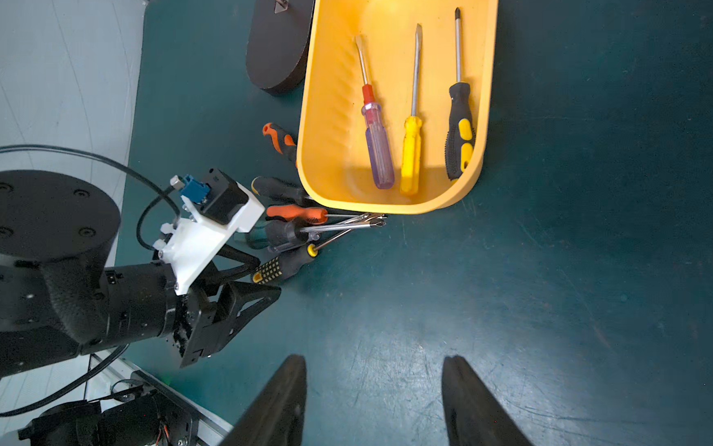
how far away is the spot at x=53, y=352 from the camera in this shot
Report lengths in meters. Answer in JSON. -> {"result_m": 0.18}
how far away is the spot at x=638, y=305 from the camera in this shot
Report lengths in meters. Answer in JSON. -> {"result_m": 0.18}
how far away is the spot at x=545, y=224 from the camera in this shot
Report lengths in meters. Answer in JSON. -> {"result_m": 0.21}
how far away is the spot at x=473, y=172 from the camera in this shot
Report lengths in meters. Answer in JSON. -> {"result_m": 0.18}
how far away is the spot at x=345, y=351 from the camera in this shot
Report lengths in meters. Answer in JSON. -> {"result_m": 0.29}
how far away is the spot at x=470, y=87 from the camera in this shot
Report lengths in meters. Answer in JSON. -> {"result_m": 0.25}
